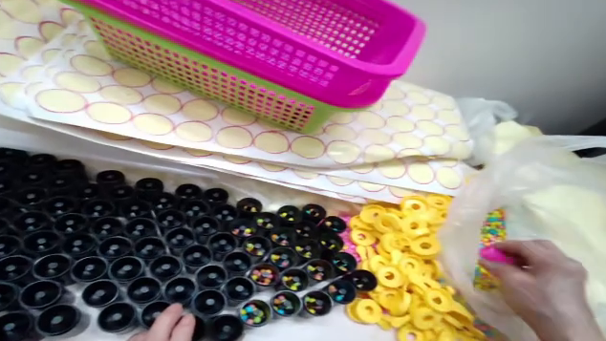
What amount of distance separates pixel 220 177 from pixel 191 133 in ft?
0.235

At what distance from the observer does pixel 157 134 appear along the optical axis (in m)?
0.311

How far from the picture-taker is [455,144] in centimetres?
44.4

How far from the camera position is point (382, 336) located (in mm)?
310

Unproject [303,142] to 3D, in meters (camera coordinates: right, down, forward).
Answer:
(-0.002, -0.041, 0.369)

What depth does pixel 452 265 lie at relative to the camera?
13.37 inches

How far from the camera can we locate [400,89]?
1.670 ft

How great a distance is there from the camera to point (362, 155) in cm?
37.8

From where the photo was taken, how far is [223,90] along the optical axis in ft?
1.107

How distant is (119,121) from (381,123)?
324 millimetres

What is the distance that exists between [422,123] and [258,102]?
0.813 ft

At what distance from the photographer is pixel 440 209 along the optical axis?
39.8cm

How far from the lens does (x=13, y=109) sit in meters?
0.268

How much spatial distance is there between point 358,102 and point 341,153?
3.58 inches

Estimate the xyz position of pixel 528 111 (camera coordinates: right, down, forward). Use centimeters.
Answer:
(54.7, -18.5, 85.1)

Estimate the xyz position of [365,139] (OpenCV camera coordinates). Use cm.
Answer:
(7.5, -4.8, 39.8)

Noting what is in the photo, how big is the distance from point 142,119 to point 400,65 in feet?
0.844
